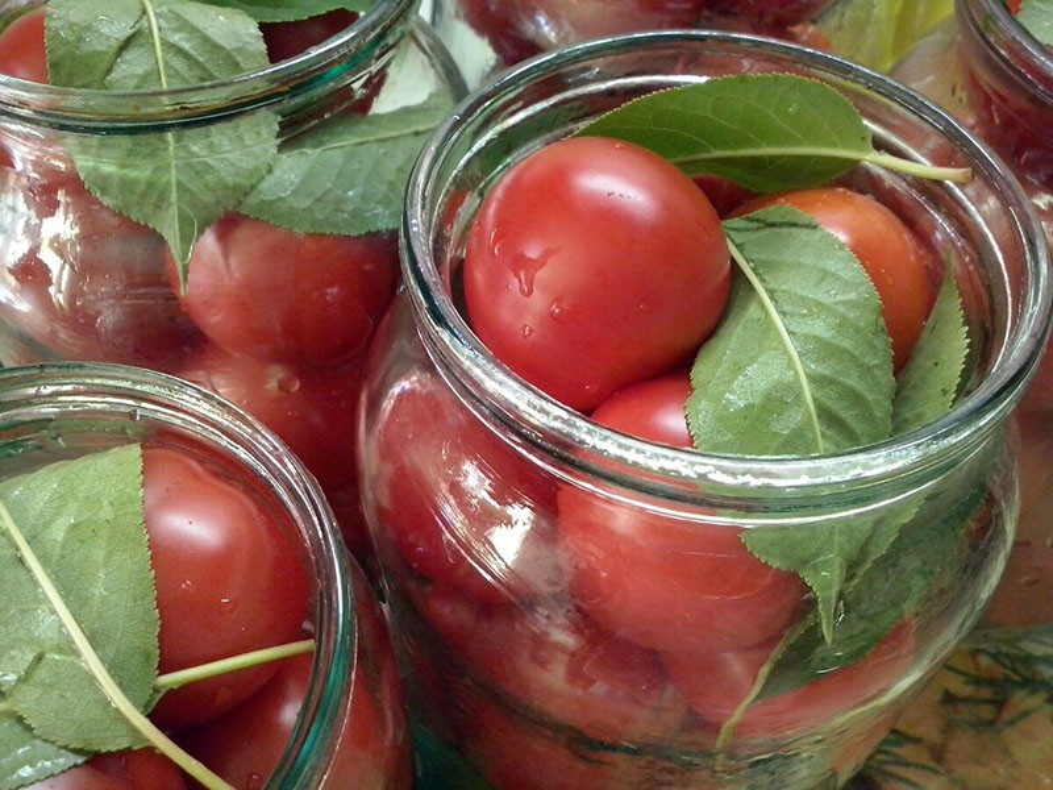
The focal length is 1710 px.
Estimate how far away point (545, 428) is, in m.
0.28
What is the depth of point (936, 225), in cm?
34.7
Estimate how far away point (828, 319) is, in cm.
30.7
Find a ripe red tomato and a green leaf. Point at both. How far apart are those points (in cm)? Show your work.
Ripe red tomato: pixel (215, 579), depth ~ 28.5 cm
Green leaf: pixel (756, 132), depth ~ 32.9 cm
Difference in the image plane ~ 12.6 cm
Depth difference = 32.9 - 28.5 = 4.4 cm
Straight-line distance = sqrt(difference in the image plane**2 + depth difference**2) = sqrt(12.6**2 + 4.4**2) = 13.3 cm
